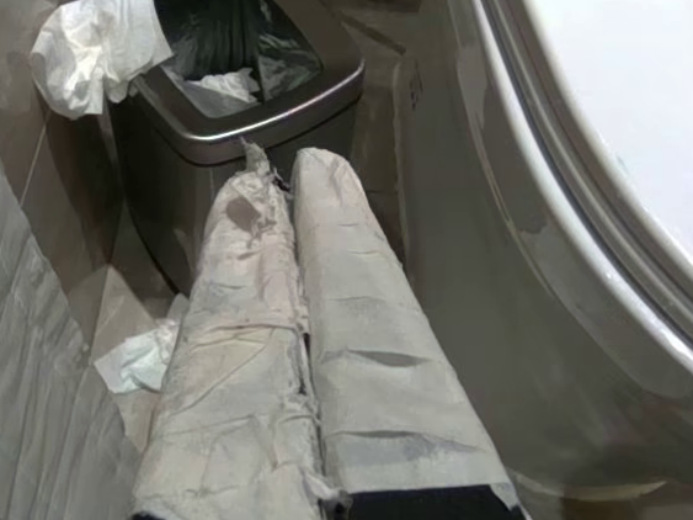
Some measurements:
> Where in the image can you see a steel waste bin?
(271, 126)
